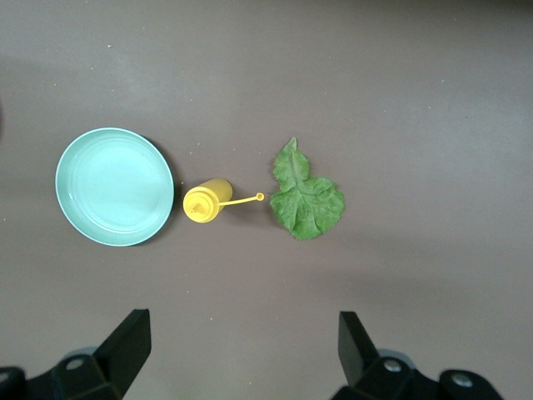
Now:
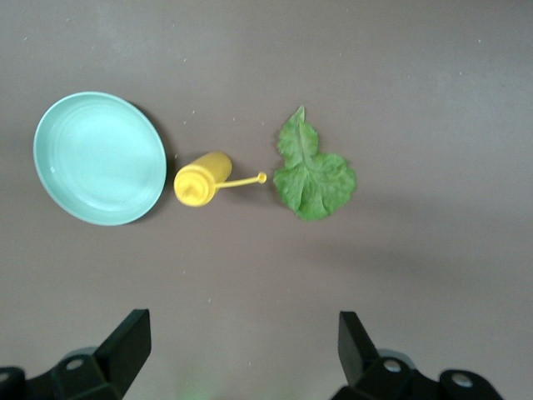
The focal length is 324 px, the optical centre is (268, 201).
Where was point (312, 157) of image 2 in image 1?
[304, 181]
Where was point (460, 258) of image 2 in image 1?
[444, 272]
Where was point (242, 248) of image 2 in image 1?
[242, 267]
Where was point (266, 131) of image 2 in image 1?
[263, 159]
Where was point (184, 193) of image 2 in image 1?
[192, 210]
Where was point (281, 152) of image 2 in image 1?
[277, 177]
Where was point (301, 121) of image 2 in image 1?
[294, 150]
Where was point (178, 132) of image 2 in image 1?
[185, 162]
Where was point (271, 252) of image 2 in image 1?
[269, 270]
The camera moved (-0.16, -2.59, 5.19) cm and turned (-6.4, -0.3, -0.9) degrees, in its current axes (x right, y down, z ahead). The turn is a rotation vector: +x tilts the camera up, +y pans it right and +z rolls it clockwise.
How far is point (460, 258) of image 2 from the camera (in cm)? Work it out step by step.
Same point in image 1: (444, 272)
Lens distortion: small
With the camera's turn undone = (444, 272) rotated by (6.4, 0.3, 0.9) degrees = (442, 238)
Disparity in y = 238 − 258 = -20 px
Pixels from centre = 238 − 201 = 37 px
Depth = (focal length × move down − pixels from centre × move ahead) / disparity = (324 × (-2.59) − 37 × 5.19) / (-20) = (-839.16 − 192.03) / (-20) = -1031.19 / (-20) = 51.6 cm
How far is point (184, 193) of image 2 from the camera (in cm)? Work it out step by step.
Same point in image 1: (192, 210)
Lens distortion: small
With the camera's turn undone = (192, 210) rotated by (6.4, 0.3, 0.9) degrees = (194, 173)
Disparity in y = 173 − 193 = -20 px
Pixels from centre = 173 − 201 = -28 px
Depth = (focal length × move down − pixels from centre × move ahead) / disparity = (324 × (-2.59) − (-28) × 5.19) / (-20) = (-839.16 − (-145.32)) / (-20) = -693.84 / (-20) = 34.7 cm
